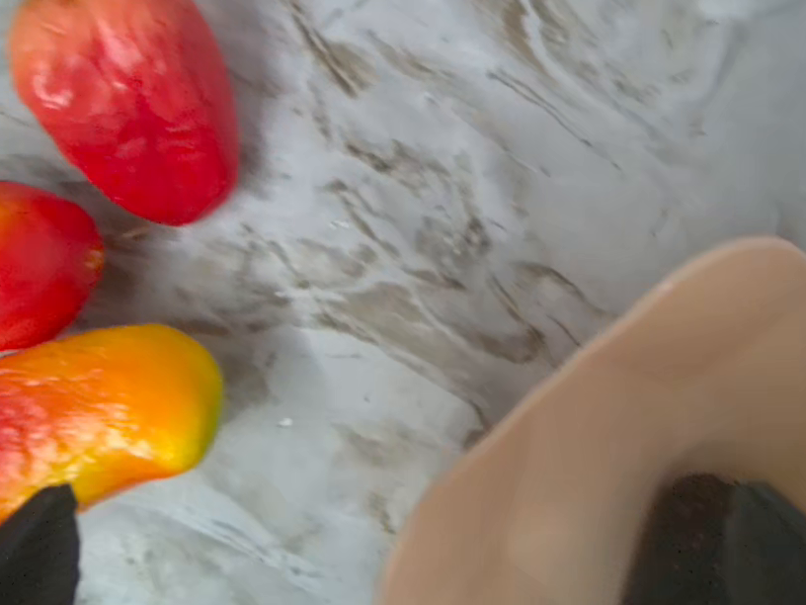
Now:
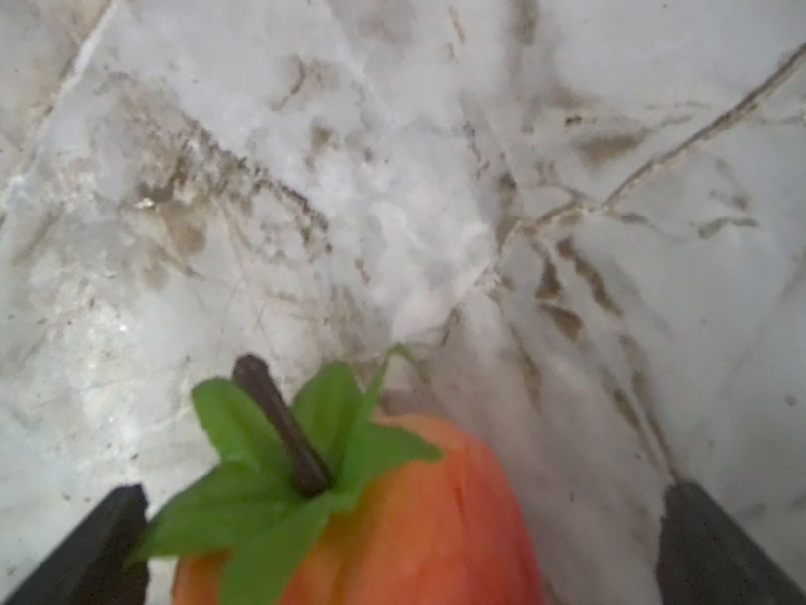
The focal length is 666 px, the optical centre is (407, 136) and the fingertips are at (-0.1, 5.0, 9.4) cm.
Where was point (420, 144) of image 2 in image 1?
out of view
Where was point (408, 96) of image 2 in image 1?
out of view
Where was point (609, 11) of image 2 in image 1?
out of view
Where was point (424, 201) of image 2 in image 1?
out of view
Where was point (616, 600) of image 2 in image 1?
[274, 74]
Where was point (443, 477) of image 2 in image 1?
out of view
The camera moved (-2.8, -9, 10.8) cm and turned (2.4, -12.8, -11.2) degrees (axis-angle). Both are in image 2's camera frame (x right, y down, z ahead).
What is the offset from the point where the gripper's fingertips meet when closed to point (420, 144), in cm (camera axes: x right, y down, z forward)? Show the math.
Match in image 1: out of view, so can't triangulate
Estimated depth ~ 13.5 cm
Right of the camera = (x - centre x) * depth / focal length = (420 - 407) * 13.5 / 666 = 0.3 cm
Down from the camera = (y - centre y) * depth / focal length = (144 - 136) * 13.5 / 666 = 0.2 cm
From the fingertips = (right, down, depth) - fingertips = (0.3, 0.2, 13.5) - (-0.1, 5.0, 9.4) = (0.4, -4.8, 4.1) cm
Would the fingertips close on that exact spot? no
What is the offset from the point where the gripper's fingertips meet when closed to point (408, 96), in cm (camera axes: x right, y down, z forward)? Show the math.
Match in image 1: out of view, so can't triangulate
Estimated depth ~ 13.6 cm
Right of the camera = (x - centre x) * depth / focal length = (408 - 407) * 13.6 / 666 = 0.0 cm
Down from the camera = (y - centre y) * depth / focal length = (96 - 136) * 13.6 / 666 = -0.8 cm
From the fingertips = (right, down, depth) - fingertips = (0.0, -0.8, 13.6) - (-0.1, 5.0, 9.4) = (0.1, -5.8, 4.2) cm
Would the fingertips close on that exact spot? no
